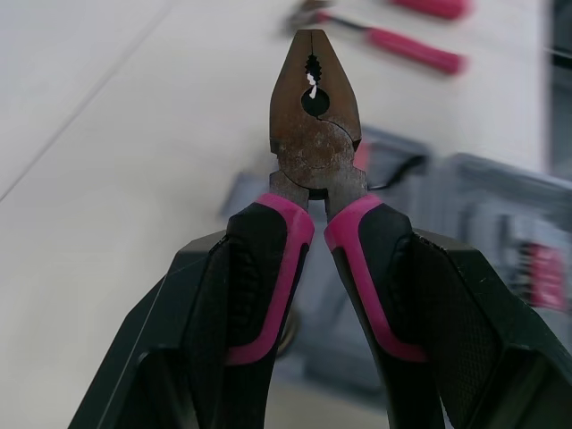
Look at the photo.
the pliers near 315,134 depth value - 106 millimeters
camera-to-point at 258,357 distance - 77 millimeters
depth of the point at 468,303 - 61 millimeters
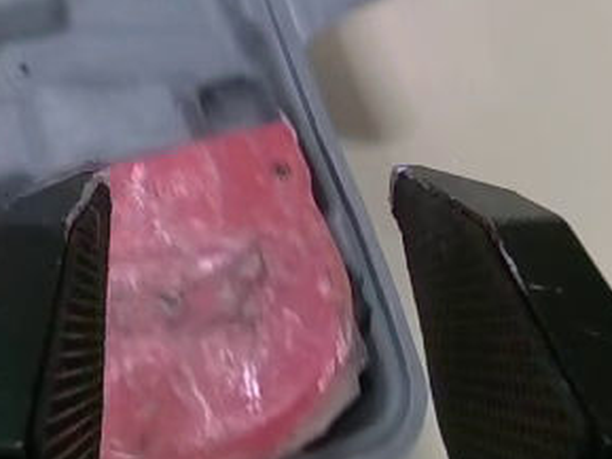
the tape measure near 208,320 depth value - 145 millimeters
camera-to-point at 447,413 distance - 96 millimeters
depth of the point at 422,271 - 109 millimeters
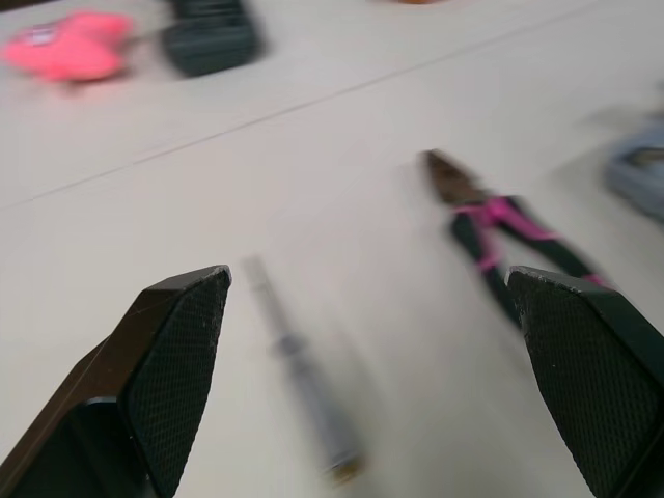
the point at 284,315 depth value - 208 millimeters
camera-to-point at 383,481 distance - 152 millimeters
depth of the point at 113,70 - 373 millimeters
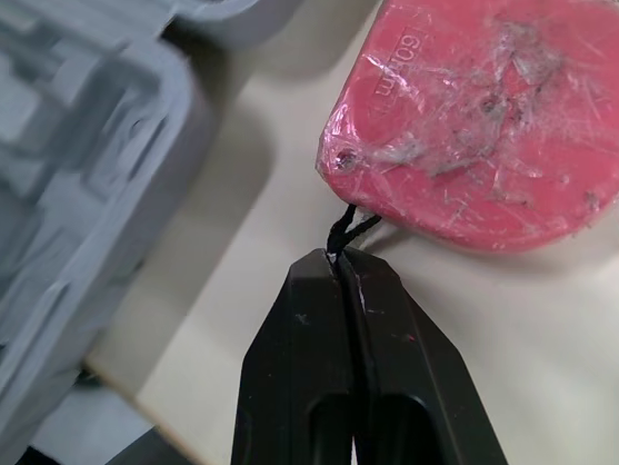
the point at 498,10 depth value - 86 millimeters
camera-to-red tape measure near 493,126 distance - 84 millimeters
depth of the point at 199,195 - 113 millimeters
